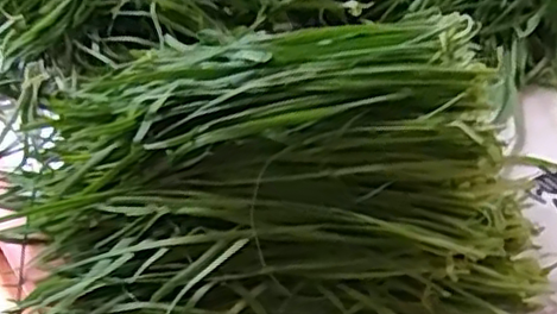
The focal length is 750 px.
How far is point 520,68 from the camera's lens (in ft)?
2.29

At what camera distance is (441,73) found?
0.45 m

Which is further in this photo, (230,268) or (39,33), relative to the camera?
(39,33)

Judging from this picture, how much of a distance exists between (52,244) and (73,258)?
0.078ft

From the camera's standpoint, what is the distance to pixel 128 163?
1.561 feet

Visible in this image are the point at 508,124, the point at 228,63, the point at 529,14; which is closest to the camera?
the point at 228,63

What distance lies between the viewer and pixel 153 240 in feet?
1.48

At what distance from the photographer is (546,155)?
610 mm

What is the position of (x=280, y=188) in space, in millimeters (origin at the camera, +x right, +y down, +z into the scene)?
(1, 19, 448)

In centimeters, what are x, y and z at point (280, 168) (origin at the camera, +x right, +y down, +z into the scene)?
(0.1, 0.7, 45.0)

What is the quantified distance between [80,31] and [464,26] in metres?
0.35

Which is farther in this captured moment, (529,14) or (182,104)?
(529,14)

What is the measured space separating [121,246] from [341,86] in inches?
6.52

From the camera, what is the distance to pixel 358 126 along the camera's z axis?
1.462ft

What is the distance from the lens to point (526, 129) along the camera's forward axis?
641mm

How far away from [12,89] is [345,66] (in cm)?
31.5

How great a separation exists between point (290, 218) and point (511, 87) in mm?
325

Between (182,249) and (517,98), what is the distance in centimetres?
36.8

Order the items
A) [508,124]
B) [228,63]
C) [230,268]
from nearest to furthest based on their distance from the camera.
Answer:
[230,268] < [228,63] < [508,124]

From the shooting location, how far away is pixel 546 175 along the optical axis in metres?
0.59

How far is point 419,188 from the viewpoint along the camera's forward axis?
1.450 feet

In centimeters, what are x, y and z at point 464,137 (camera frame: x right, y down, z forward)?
(10.3, -1.0, 43.3)
